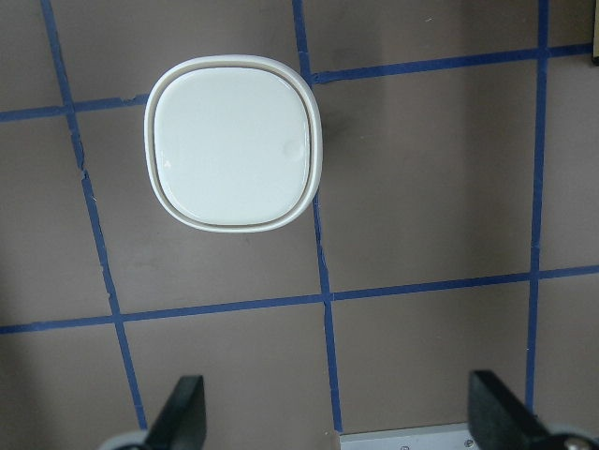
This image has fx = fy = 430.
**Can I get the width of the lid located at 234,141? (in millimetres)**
That'd be about 130 millimetres.

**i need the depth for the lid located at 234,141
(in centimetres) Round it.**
Around 31 centimetres.

